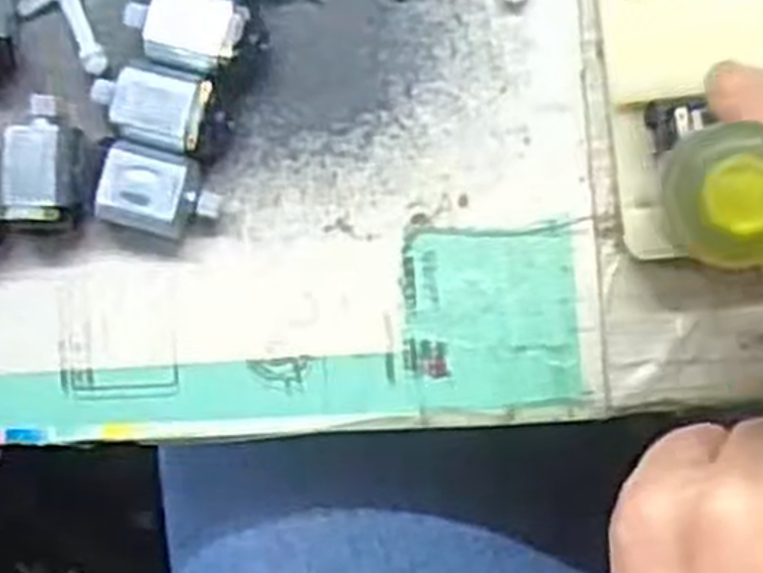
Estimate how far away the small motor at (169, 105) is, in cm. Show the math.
Opposite edges: (90, 89), (230, 126)
True size: about 3.5 cm
Size in pixels = sqrt((230 - 90)^2 + (126 - 89)^2) = 145 px
Focal length: about 1140 px
Depth = focal length * true size / size in pixels = 1140 * 3.5 / 145 = 27.5 cm
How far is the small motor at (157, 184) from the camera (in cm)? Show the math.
Opposite edges: (98, 177), (220, 209)
True size: about 3.0 cm
Size in pixels = sqrt((220 - 98)^2 + (209 - 177)^2) = 126 px
Depth = focal length * true size / size in pixels = 1140 * 3.0 / 126 = 27.1 cm
